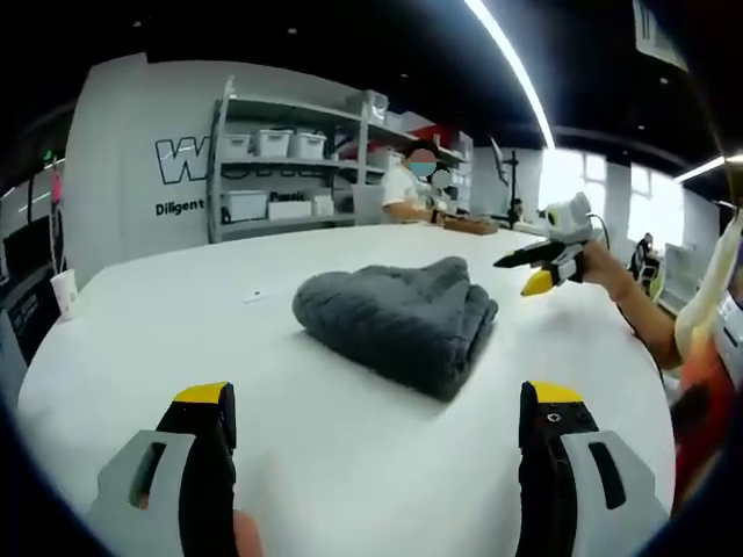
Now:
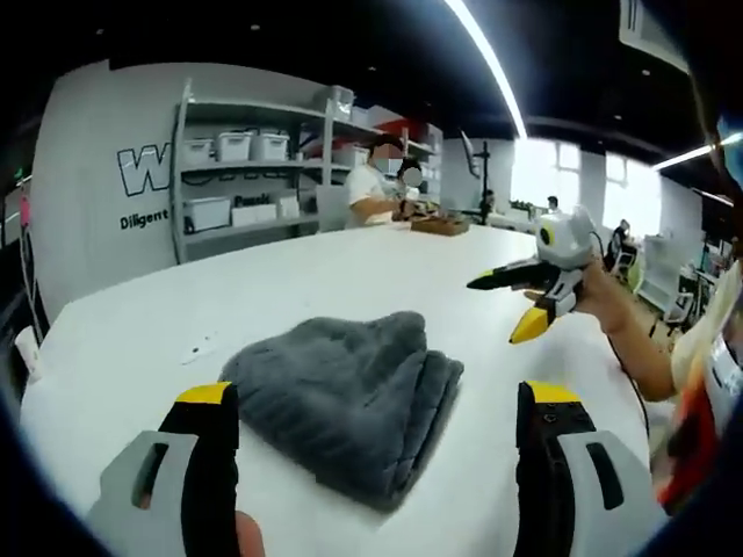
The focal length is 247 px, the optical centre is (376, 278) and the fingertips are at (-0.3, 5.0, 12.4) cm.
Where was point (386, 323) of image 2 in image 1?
[437, 264]
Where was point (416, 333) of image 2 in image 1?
[461, 269]
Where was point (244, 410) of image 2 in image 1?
[318, 316]
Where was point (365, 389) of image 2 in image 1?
[423, 301]
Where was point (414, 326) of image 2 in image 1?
[460, 264]
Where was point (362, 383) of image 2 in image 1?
[421, 299]
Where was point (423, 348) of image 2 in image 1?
[467, 280]
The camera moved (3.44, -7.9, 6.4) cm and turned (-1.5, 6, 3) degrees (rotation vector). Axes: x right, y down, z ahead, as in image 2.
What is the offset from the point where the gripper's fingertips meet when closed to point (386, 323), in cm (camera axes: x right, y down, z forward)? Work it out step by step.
Match in image 1: (437, 264)
Lens distortion: small
Corrected for the turn = (437, 264) rotated by (1.5, -6, -3) degrees = (409, 255)
Shift in y = 255 - 323 = -68 px
Pixels from centre = 255 - 278 = -23 px
Depth = (focal length · move down - pixels from centre · move ahead) / shift = (247 · (-7.9) - (-23) · 6.4) / (-68) = (-1951.3 - (-147.2)) / (-68) = -1804.1 / (-68) = 26.5 cm
Right of the camera = (x - centre x) · depth / focal length = (386 - 376) · 26.5 / 247 = 1.1 cm
Down from the camera = (y - centre y) · depth / focal length = (323 - 278) · 26.5 / 247 = 4.8 cm
Offset = (right, down, depth) - fingertips = (1.1, 4.8, 26.5) - (-0.3, 5.0, 12.4) = (1.4, -0.2, 14.1) cm
Would the fingertips close on that exact spot? no
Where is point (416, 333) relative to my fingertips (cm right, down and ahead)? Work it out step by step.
Match in image 1: (461, 269)
Lens distortion: small
Corrected for the turn = (461, 269) rotated by (1.5, -6, -3) degrees = (432, 259)
Shift in y = 259 - 333 = -74 px
Pixels from centre = 259 - 278 = -19 px
Depth = (focal length · move down - pixels from centre · move ahead) / shift = (247 · (-7.9) - (-19) · 6.4) / (-74) = (-1951.3 - (-121.6)) / (-74) = -1829.7 / (-74) = 24.7 cm
Right of the camera ≈ 4.1 cm
Down from the camera ≈ 5.7 cm
Offset = (right, down, depth) - fingertips = (4.1, 5.7, 24.7) - (-0.3, 5.0, 12.4) = (4.4, 0.7, 12.3) cm
Would the fingertips close on that exact spot? no
